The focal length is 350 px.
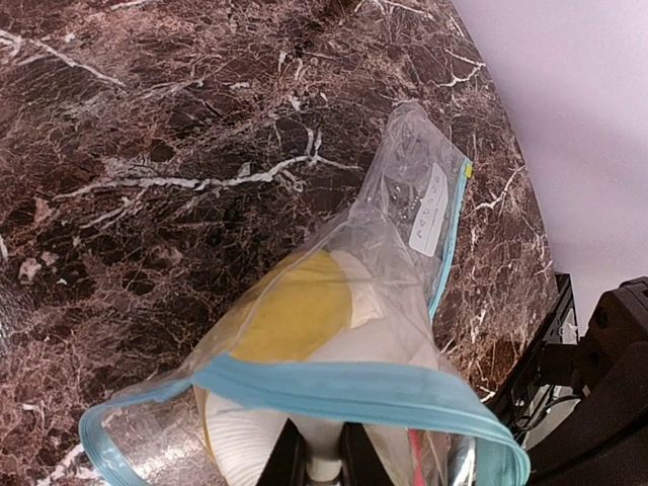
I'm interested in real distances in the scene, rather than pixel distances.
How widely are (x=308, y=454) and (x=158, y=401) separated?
15.1 cm

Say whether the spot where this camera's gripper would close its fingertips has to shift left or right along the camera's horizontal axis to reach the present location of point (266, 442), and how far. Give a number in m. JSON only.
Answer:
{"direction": "left", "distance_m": 0.019}

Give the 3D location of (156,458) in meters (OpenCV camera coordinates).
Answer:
(-0.103, 0.138, 0.179)

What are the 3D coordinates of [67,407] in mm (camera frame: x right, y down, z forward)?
(-147, 97, 154)

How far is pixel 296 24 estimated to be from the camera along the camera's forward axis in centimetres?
27.2

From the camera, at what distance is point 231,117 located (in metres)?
0.232

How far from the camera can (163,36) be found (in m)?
0.208

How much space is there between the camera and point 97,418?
16.3 centimetres

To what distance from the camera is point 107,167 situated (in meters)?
0.185

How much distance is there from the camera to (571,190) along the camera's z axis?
1.564 feet

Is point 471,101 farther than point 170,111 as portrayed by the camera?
Yes

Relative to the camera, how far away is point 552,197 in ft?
1.667

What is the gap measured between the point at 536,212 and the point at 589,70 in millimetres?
254

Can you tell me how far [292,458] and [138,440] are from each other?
16.9 centimetres

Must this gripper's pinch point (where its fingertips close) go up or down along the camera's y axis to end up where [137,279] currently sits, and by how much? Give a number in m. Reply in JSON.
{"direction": "up", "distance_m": 0.033}

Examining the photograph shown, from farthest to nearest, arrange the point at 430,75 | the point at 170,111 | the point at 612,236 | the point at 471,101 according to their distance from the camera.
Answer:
the point at 612,236, the point at 471,101, the point at 430,75, the point at 170,111

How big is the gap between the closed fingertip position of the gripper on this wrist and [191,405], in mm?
140

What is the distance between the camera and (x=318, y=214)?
0.260 metres

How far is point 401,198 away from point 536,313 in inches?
12.82

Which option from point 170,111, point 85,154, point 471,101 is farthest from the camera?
point 471,101

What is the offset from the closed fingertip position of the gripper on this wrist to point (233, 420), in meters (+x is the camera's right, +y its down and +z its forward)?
(-0.031, 0.007, 0.015)

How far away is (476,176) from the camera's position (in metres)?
0.385

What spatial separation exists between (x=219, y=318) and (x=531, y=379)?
0.440 meters

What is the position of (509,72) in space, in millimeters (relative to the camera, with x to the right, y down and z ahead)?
(330, -291, 476)

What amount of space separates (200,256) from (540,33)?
0.601 metres

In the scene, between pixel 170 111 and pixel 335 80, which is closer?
pixel 170 111

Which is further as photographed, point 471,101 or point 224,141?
point 471,101
